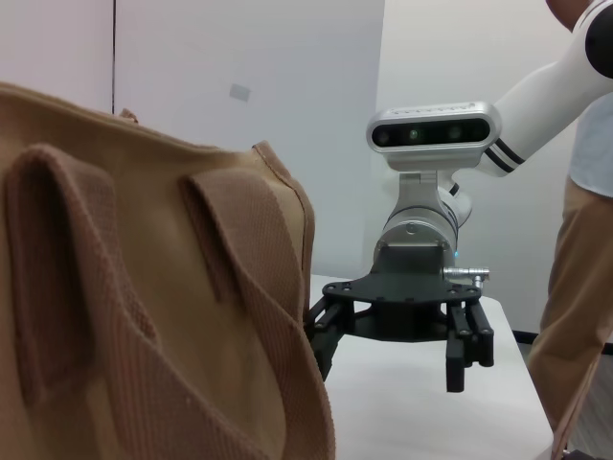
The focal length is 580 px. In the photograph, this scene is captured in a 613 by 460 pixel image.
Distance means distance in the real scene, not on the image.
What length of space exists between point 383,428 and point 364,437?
0.072 feet

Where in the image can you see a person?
(584, 240)

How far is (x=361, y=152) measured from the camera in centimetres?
87.1

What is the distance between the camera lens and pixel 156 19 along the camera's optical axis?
90.5cm

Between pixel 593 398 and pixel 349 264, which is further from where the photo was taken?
pixel 593 398

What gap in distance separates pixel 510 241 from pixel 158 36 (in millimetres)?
1439

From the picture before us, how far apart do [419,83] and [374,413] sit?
5.064ft

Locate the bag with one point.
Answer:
(115, 316)

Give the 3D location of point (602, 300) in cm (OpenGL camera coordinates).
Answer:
(56.9, -12.8, -110.9)

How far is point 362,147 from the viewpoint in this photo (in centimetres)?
86.9

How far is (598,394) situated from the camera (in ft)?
5.858

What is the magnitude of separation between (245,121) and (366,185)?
0.694 feet

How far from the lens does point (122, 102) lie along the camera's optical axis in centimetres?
94.2

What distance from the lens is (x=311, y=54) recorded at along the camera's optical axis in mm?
861

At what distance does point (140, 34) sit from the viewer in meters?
0.915

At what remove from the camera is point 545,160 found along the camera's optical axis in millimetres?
1900

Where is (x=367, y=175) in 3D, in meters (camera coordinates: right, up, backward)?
(0.101, 0.085, -0.876)

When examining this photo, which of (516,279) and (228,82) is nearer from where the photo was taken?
(228,82)

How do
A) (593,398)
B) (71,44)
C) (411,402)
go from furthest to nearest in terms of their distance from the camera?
1. (593,398)
2. (71,44)
3. (411,402)
